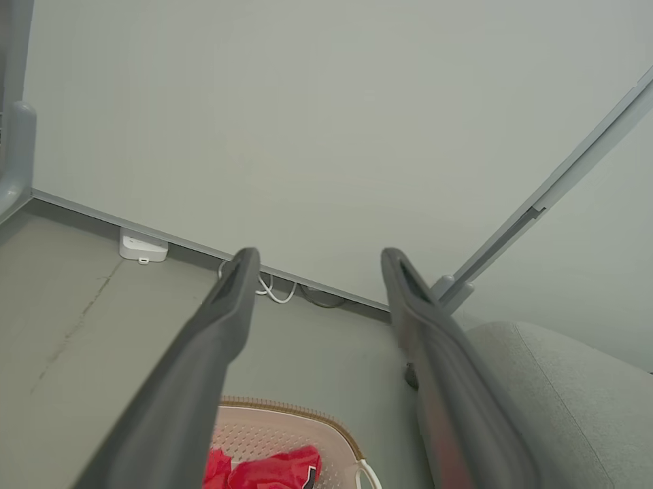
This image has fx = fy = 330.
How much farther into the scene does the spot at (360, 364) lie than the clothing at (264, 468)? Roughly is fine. 34 cm more distance.
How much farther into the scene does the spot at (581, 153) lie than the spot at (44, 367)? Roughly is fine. 20 cm more distance.
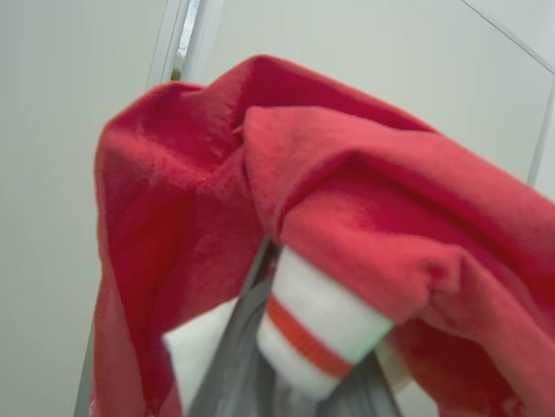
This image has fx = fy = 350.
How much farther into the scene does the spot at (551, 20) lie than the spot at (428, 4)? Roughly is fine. 19 cm more distance.
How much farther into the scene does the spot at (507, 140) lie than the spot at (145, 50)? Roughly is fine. 44 cm more distance.
